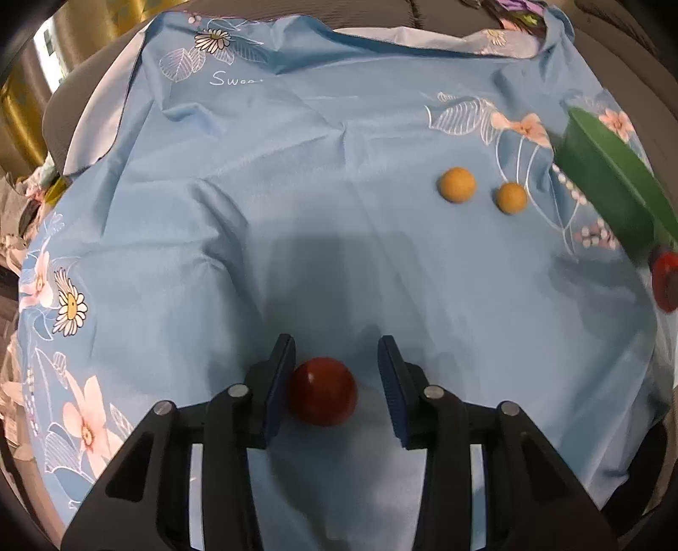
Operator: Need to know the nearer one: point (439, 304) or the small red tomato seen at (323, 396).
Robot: It looks like the small red tomato seen at (323, 396) is nearer.
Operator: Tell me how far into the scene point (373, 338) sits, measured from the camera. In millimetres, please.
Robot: About 133 millimetres from the camera.
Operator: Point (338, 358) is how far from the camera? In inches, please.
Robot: Maybe 5.0 inches.
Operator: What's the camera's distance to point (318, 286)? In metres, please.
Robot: I'd estimate 0.146 metres.
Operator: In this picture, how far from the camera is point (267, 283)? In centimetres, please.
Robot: 14.7 centimetres from the camera.
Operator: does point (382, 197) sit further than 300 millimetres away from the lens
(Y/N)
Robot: N
